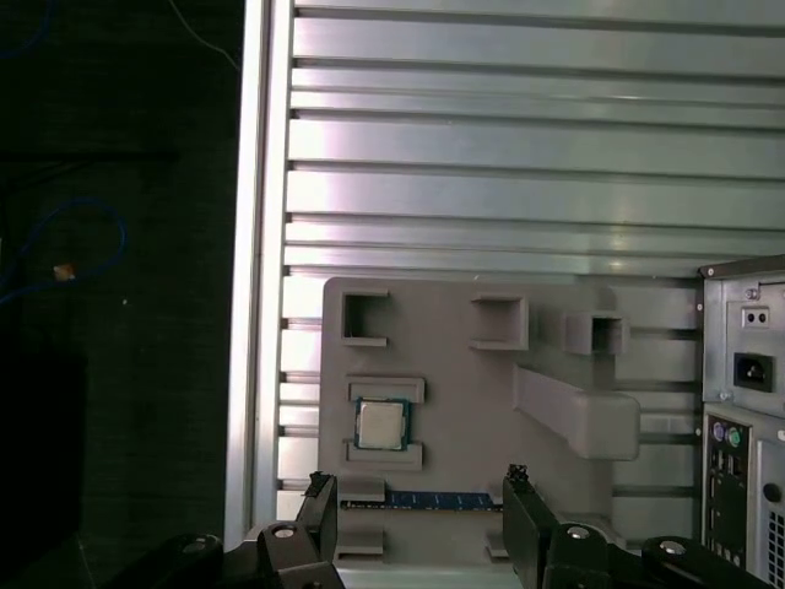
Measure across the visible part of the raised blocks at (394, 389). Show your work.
Physical size ≈ 5.5 cm
Edge pixels: (347, 388), (424, 390)
Size in pixels = √((424 − 347)² + (390 − 388)²) = 77 px
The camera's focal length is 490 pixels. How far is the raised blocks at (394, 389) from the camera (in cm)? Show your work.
Depth = focal length × physical size ÷ size in pixels = 490 × 5.5 ÷ 77 = 35.0 cm
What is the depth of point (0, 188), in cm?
110.1
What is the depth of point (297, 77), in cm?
37.0
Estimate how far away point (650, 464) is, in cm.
36.5
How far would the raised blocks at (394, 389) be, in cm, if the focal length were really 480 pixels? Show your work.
Depth = focal length × physical size ÷ size in pixels = 480 × 5.5 ÷ 77 = 34.3 cm
